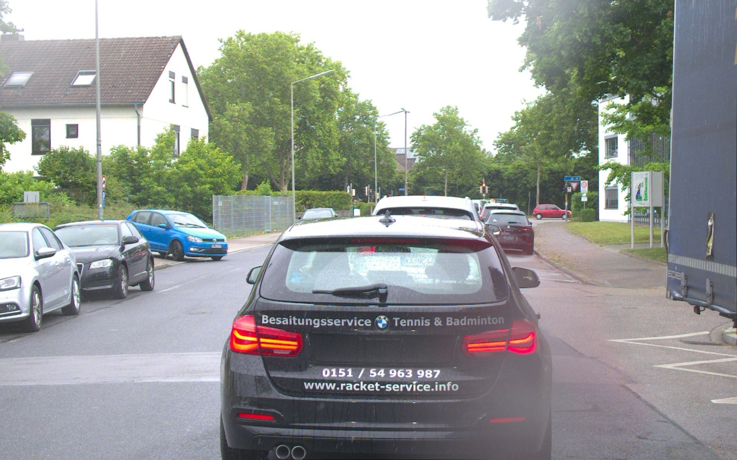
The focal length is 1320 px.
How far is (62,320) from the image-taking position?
18510 mm

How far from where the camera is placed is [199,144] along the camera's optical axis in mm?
60780

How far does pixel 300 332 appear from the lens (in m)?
6.28

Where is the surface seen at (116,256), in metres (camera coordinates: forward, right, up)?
(22.84, -4.33, -0.54)

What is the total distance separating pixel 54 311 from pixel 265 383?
37.9 feet

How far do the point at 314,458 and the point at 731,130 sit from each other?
2.69 meters

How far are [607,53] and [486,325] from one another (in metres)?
25.7

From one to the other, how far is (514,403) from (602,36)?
2601 centimetres

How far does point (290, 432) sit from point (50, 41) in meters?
66.1

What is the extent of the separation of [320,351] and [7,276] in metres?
11.0

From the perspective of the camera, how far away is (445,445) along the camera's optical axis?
6.15m

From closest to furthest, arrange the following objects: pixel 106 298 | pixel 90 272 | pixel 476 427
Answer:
pixel 476 427 → pixel 90 272 → pixel 106 298

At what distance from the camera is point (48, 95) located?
63.5 m

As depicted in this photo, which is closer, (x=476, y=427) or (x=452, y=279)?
(x=476, y=427)

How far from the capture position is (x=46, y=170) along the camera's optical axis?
52444 mm

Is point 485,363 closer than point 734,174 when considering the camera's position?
Yes

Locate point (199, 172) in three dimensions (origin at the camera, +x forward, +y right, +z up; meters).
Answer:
(57.84, -7.31, 2.31)

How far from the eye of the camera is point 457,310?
6.28 meters

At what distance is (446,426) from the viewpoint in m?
6.25

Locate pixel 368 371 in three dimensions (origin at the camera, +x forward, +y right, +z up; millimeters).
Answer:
(6314, 13, -696)

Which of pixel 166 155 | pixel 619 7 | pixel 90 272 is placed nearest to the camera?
pixel 90 272

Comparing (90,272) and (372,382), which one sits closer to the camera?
(372,382)

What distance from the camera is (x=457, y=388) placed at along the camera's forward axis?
633cm
